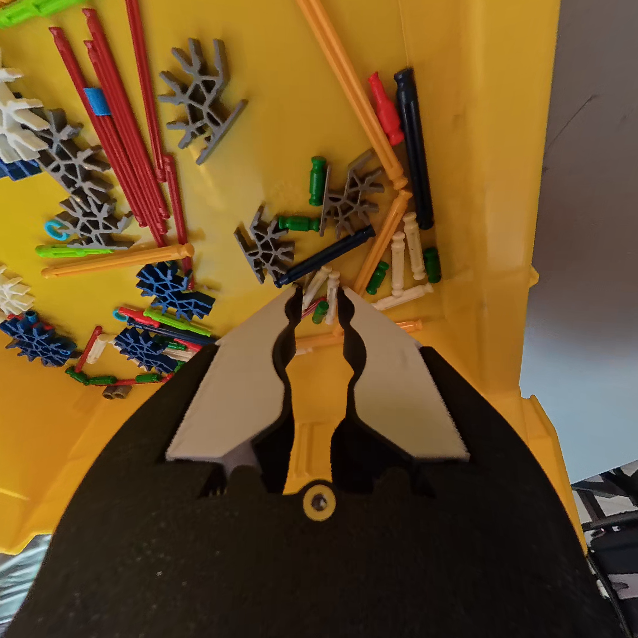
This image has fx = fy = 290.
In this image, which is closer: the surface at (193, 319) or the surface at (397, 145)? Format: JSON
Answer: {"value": "surface at (397, 145)"}
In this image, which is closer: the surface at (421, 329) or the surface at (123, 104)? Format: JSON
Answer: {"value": "surface at (123, 104)"}
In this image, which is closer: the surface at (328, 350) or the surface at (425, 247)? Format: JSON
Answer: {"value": "surface at (425, 247)"}
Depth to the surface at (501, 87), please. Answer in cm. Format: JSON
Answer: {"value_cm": 5.8}
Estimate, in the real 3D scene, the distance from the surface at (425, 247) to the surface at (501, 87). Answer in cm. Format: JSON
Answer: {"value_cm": 7.8}
